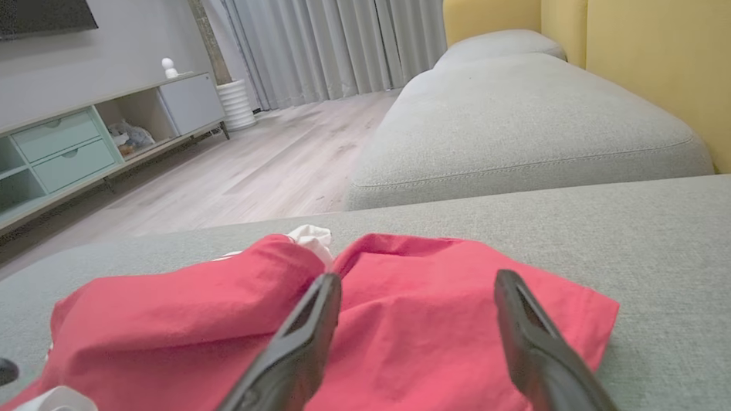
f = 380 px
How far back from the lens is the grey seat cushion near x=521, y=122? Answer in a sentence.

The depth of the grey seat cushion near x=521, y=122 is 0.595 metres.

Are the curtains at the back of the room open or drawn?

The curtains at the back look drawn.

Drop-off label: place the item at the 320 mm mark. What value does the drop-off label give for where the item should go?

320 mm

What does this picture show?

A gripper is held over a crumpled red cloth on a grey sofa, with a low cabinet, a white plant pot and grey curtains in the background.

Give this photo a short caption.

Red cloth on a grey sofa

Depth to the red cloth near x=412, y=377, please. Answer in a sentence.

From where the picture was taken, the red cloth near x=412, y=377 is about 0.148 metres away.

